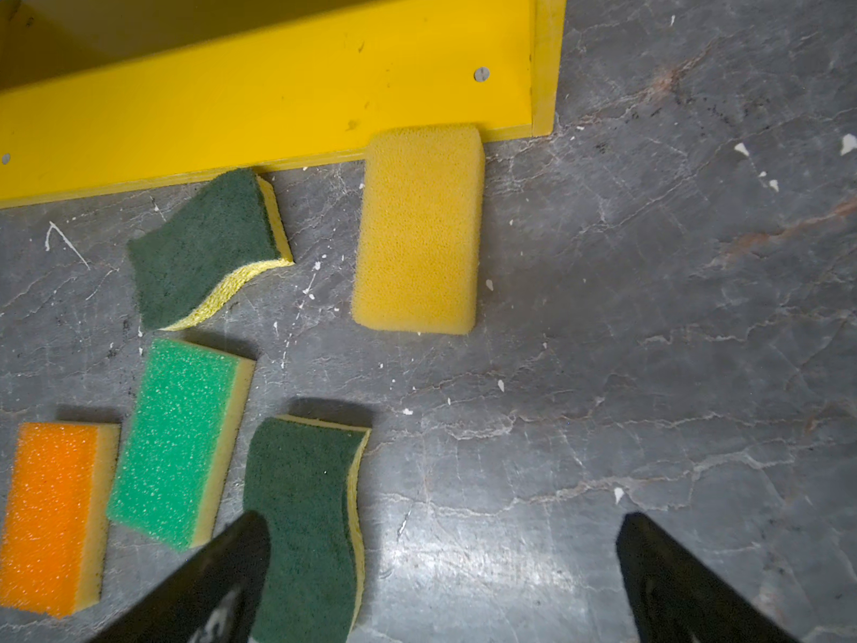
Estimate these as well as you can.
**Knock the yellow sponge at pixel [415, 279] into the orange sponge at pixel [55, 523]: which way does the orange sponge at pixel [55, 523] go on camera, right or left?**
left

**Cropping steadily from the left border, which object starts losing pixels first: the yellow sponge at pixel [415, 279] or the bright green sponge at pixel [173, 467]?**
the bright green sponge

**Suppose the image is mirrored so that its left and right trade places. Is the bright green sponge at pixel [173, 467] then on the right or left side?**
right

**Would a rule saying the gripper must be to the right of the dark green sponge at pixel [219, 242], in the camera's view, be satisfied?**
yes

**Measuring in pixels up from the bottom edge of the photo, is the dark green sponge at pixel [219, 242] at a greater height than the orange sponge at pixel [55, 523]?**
yes

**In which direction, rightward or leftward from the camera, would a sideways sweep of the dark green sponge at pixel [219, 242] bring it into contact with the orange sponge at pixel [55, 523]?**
leftward

